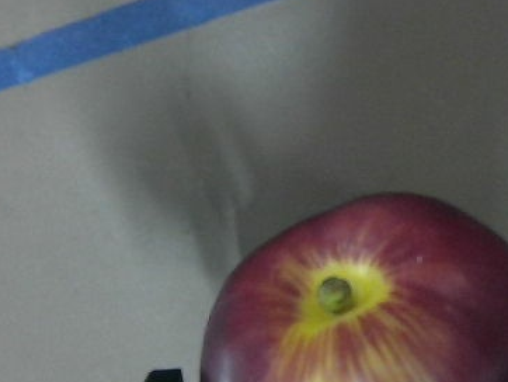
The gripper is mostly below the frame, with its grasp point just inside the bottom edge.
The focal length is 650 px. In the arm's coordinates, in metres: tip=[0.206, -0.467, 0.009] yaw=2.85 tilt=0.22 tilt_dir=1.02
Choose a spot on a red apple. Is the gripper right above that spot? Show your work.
Red apple: at (385, 344)
Where the gripper would land: (377, 337)
Gap right in the picture ≈ 0.000 m
Gap up in the picture ≈ 0.030 m
Picture right, in the arm's axes = (cos(yaw), sin(yaw)) = (cos(2.85), sin(2.85)) = (-0.958, 0.287)
Picture up, in the arm's axes = (-sin(yaw), cos(yaw)) = (-0.287, -0.958)
Move = gap right · picture right + gap up · picture up = 0.000 · (-0.958, 0.287) + 0.030 · (-0.287, -0.958) = (-0.009, -0.029) m
Goal = tip + move = (0.206, -0.467) + (-0.009, -0.029) = (0.197, -0.496) m
Length of the move = √((-0.009)² + (-0.029)²) = 0.030 m
Lined up (within 0.02 m)? 0.030 ≥ 0.02, so no
